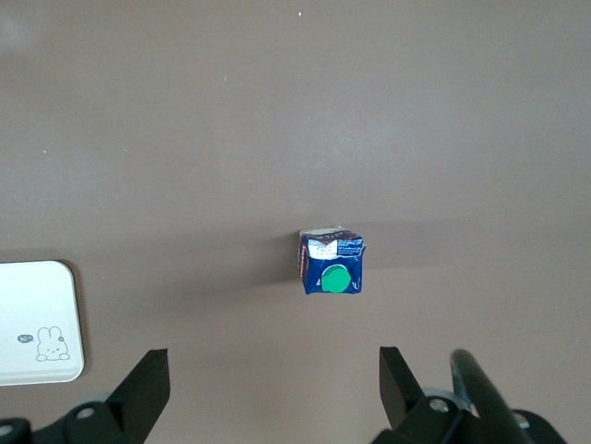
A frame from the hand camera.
How far does the camera sit from pixel 433,108? Use m. Answer in JSON.
=> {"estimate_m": 0.580}
What is the Euclidean distance between pixel 437,411 and pixel 433,108? Use m. Answer in JSON.
=> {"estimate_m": 0.565}
How far away does pixel 437,411 sit from the point where this was shot? Use m. Answer in JSON.
=> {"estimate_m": 0.103}
Based on this photo, what's the distance between pixel 449,117 and pixel 283,16? Use m. Answer in JSON.
=> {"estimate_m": 0.313}
If I drew a straight line from pixel 74,260 to pixel 150,334, how long would it be? Use m. Answer in JSON.
=> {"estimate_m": 0.185}
